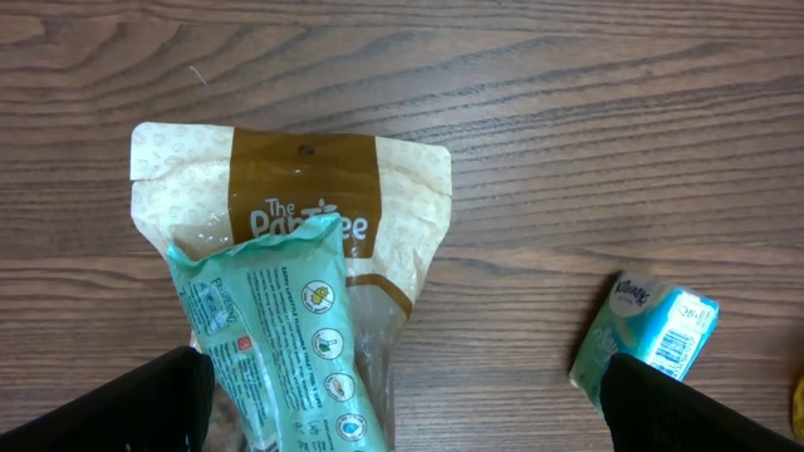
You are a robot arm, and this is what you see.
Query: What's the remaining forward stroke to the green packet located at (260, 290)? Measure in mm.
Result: 61 mm.
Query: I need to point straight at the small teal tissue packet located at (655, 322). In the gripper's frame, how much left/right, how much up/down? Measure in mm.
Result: Right by 122 mm; down by 55 mm.
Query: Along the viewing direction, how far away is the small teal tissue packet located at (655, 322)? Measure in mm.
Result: 195 mm.
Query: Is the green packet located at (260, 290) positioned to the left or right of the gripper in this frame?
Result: Left.
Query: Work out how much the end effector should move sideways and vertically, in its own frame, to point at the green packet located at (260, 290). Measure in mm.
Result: Left by 55 mm; down by 20 mm.
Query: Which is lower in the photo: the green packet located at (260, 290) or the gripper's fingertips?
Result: The gripper's fingertips.
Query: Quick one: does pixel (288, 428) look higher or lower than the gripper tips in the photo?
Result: Lower.
